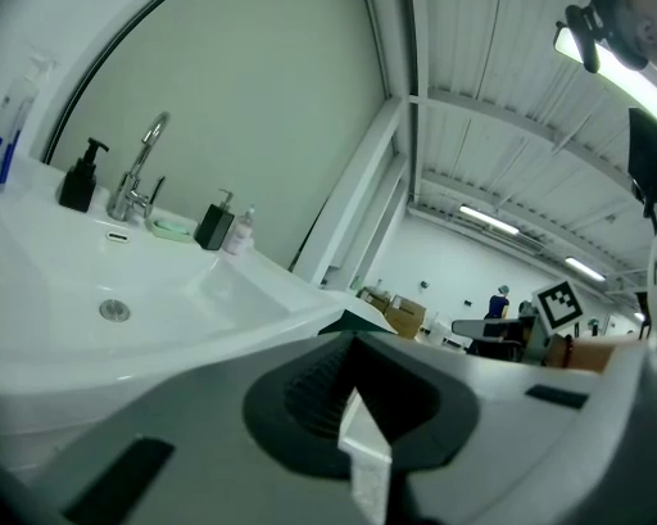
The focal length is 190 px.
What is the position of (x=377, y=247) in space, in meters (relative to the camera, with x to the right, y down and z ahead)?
(0.766, -0.234, 2.934)

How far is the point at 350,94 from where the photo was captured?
1049 millimetres

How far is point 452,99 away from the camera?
119.7cm

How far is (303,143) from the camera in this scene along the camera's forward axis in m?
1.005

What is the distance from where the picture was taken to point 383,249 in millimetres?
3124

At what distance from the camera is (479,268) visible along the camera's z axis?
321.2 cm

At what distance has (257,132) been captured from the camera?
748 mm

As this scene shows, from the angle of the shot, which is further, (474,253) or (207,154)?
(474,253)

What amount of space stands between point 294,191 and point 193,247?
812 millimetres

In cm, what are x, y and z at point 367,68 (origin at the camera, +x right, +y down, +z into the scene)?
(24.2, -143.2, 100.0)

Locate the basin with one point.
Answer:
(114, 294)

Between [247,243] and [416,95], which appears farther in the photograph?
[416,95]

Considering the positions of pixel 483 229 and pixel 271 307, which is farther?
pixel 483 229

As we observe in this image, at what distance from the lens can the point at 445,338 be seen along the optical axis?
10.532 ft

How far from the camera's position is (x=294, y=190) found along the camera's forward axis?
1.172m

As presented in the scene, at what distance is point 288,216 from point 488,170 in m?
2.671

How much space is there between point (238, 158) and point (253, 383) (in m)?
0.927

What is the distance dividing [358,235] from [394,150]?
4.128 ft
